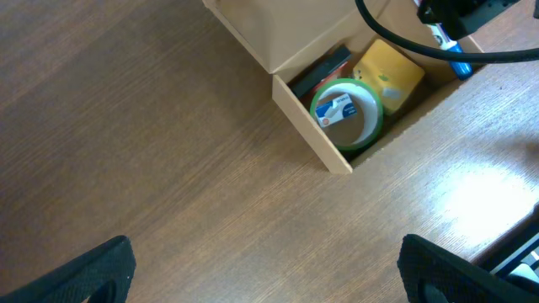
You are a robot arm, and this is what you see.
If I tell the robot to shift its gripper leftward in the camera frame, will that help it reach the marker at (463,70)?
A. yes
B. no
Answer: B.
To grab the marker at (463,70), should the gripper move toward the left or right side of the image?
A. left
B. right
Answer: B.
